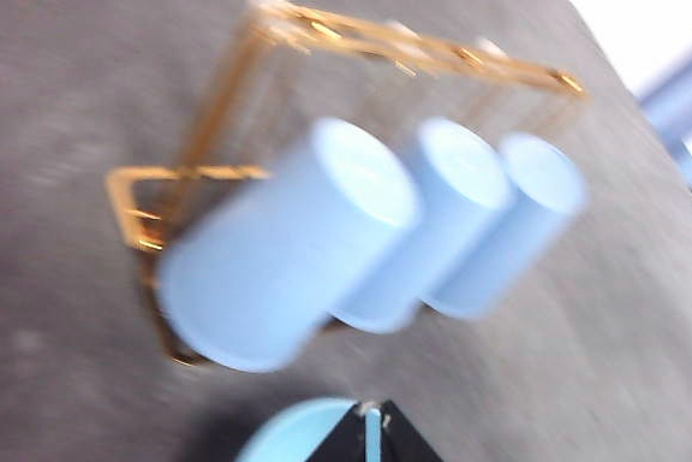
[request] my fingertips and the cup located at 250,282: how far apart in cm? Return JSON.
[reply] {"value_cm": 13}
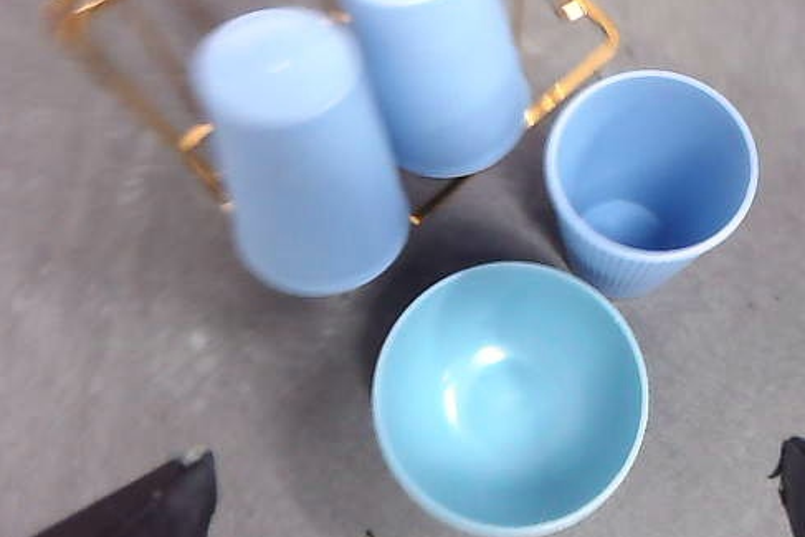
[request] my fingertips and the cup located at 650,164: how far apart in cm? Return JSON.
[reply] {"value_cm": 27}
